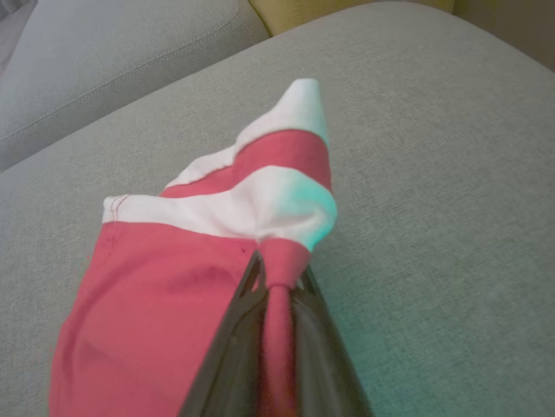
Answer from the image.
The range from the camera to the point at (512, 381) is 0.120 m.
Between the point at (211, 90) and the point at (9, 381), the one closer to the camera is the point at (9, 381).
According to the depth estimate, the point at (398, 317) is 0.144 m from the camera.
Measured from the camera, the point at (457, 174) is 0.184 m away.
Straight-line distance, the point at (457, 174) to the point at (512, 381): 0.119 m.
